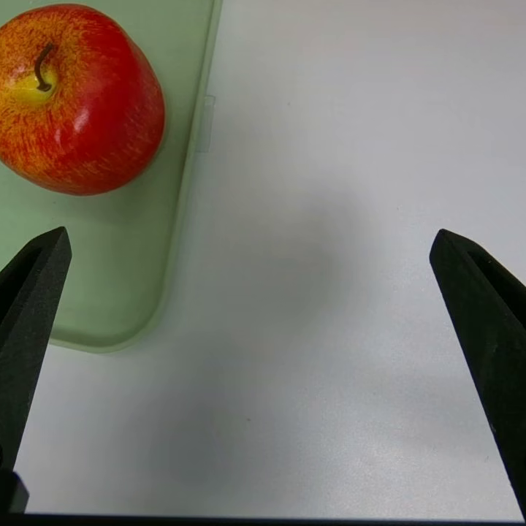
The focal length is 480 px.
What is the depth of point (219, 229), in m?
0.241
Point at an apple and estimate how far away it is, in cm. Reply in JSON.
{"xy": [69, 101], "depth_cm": 18.2}
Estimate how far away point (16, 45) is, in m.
0.193
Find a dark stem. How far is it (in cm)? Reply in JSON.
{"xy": [43, 86], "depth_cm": 19.6}
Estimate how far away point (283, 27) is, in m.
0.246
